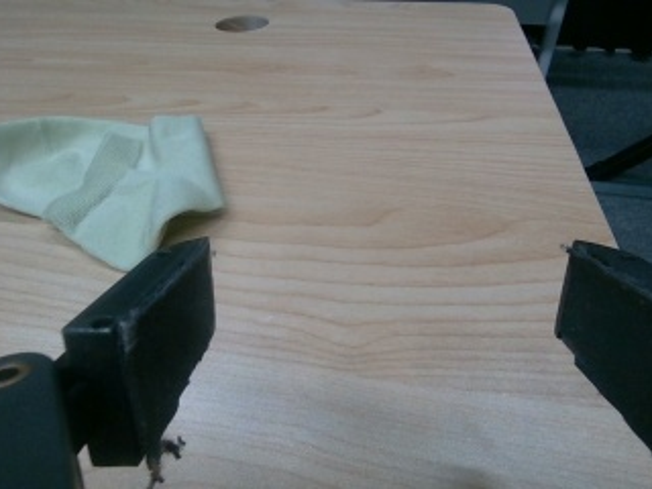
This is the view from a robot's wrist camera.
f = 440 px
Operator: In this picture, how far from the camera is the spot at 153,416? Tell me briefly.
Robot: That's 7.1 cm.
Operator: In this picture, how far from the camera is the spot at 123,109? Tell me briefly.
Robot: That's 28.9 cm.
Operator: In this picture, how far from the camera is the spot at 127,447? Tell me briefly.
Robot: That's 6.8 cm.
